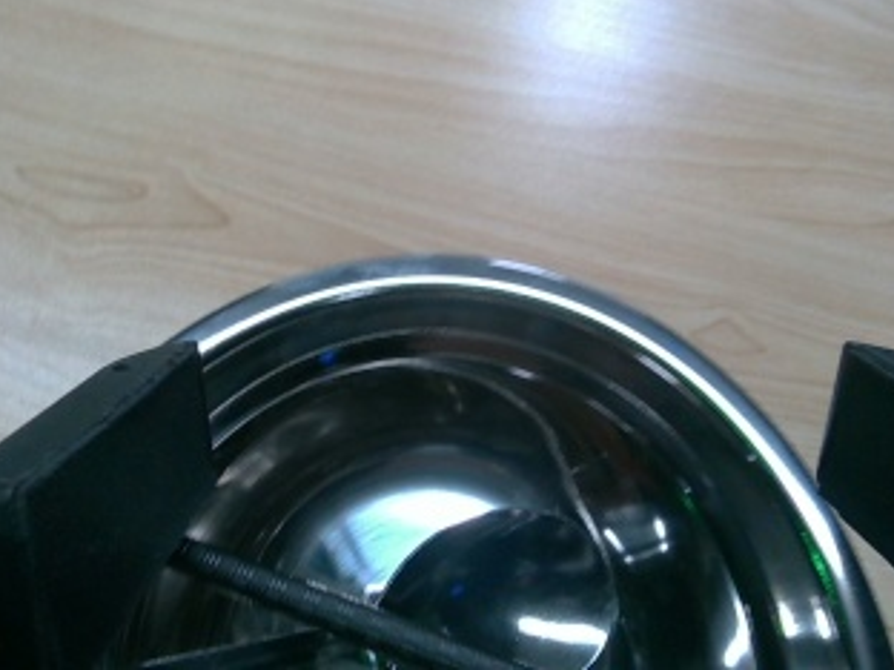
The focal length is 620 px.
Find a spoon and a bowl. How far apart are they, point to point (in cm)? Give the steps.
Spoon: pixel (511, 585), depth ~ 12.1 cm
Bowl: pixel (425, 287), depth ~ 11.6 cm
Gap in the image plane ~ 6.0 cm
Depth gap = 12.1 - 11.6 = 0.5 cm
Distance = sqrt(gap in the image plane**2 + depth gap**2) = sqrt(6.0**2 + 0.5**2) = 6.0 cm
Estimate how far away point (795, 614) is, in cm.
10.3
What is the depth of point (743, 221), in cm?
19.8
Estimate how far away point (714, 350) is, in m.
0.175
